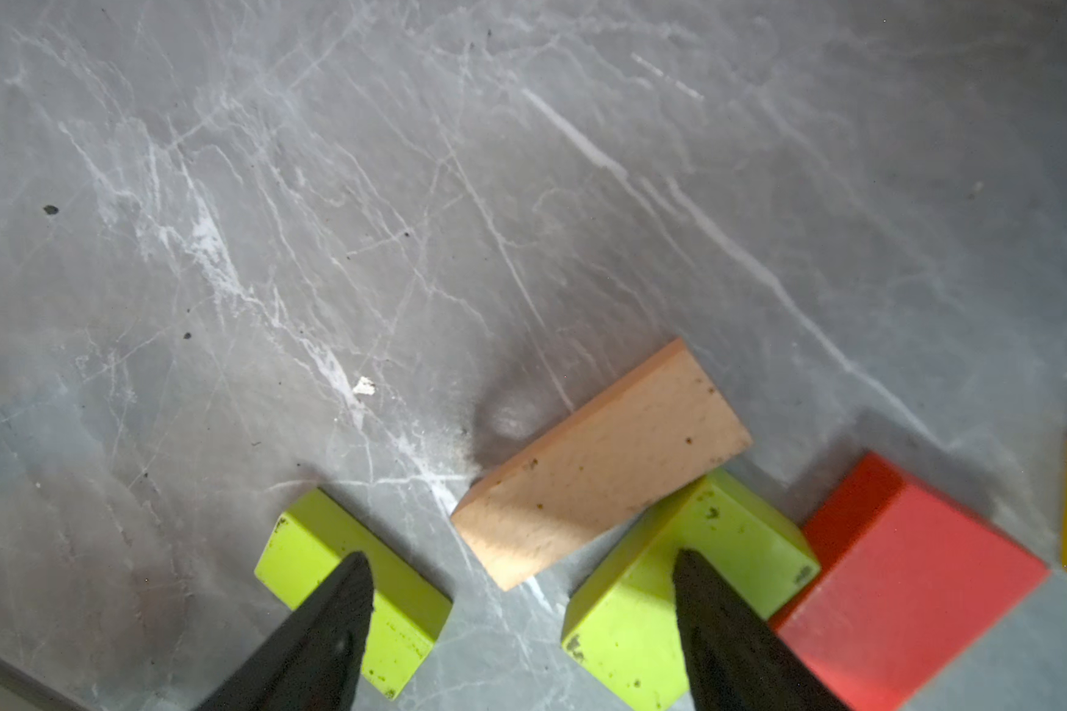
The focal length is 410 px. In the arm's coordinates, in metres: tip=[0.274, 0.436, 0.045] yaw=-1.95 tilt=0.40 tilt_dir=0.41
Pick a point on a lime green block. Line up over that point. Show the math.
Lime green block: at (728, 541)
Where the gripper would land: (531, 537)
Offset right in the picture: about 0.046 m
Offset up in the picture: about 0.007 m
Picture right, in the arm's axes = (cos(yaw), sin(yaw)) = (cos(-1.95), sin(-1.95)) = (-0.370, -0.929)
Picture up, in the arm's axes = (-sin(yaw), cos(yaw)) = (0.929, -0.370)
Move = offset right * picture right + offset up * picture up = 0.046 * (-0.370, -0.929) + 0.007 * (0.929, -0.370) = (-0.011, -0.045) m
Target = tip + move = (0.274, 0.436) + (-0.011, -0.045) = (0.263, 0.391) m
Length of the move = sqrt((-0.011)^2 + (-0.045)^2) = 0.046 m
Lined up already (within 0.02 m)? 0.046 >= 0.02, so no
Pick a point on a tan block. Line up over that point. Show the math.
Tan block: at (601, 467)
Where the gripper would land: (531, 537)
Offset right in the picture: about 0.017 m
Offset up in the picture: about 0.021 m
Picture right, in the arm's axes = (cos(yaw), sin(yaw)) = (cos(-1.95), sin(-1.95)) = (-0.370, -0.929)
Picture up, in the arm's axes = (-sin(yaw), cos(yaw)) = (0.929, -0.370)
Move = offset right * picture right + offset up * picture up = 0.017 * (-0.370, -0.929) + 0.021 * (0.929, -0.370) = (0.013, -0.024) m
Target = tip + move = (0.274, 0.436) + (0.013, -0.024) = (0.287, 0.412) m
Length of the move = sqrt(0.013^2 + (-0.024)^2) = 0.027 m
Lined up already (within 0.02 m)? 0.027 >= 0.02, so no
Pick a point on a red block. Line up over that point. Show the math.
Red block: at (901, 587)
Where the gripper would land: (531, 537)
Offset right in the picture: about 0.079 m
Offset up in the picture: about 0.004 m
Picture right, in the arm's axes = (cos(yaw), sin(yaw)) = (cos(-1.95), sin(-1.95)) = (-0.370, -0.929)
Picture up, in the arm's axes = (-sin(yaw), cos(yaw)) = (0.929, -0.370)
Move = offset right * picture right + offset up * picture up = 0.079 * (-0.370, -0.929) + 0.004 * (0.929, -0.370) = (-0.026, -0.075) m
Target = tip + move = (0.274, 0.436) + (-0.026, -0.075) = (0.248, 0.361) m
Length of the move = sqrt((-0.026)^2 + (-0.075)^2) = 0.079 m
Lined up already (within 0.02 m)? 0.079 >= 0.02, so no
